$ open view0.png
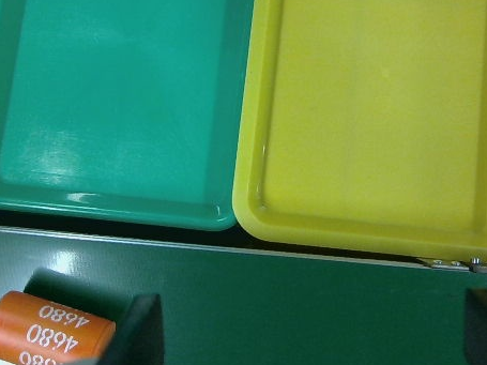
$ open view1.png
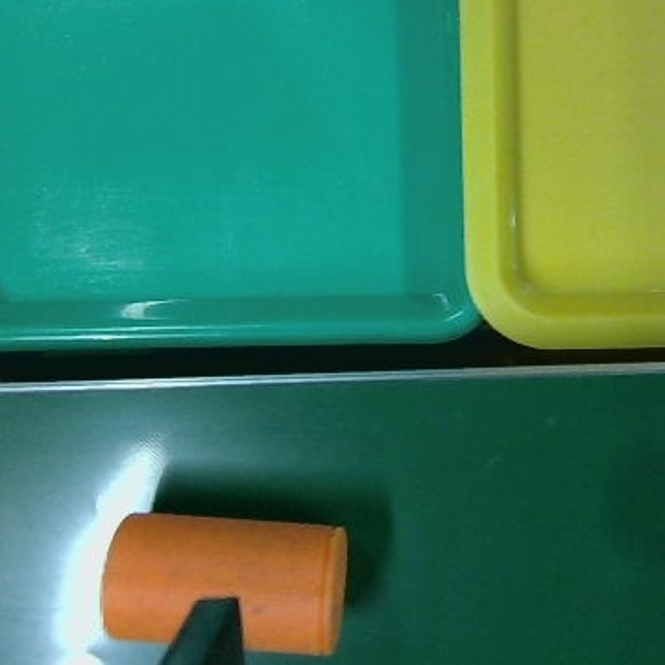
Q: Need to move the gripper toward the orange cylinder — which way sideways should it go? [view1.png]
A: Left.
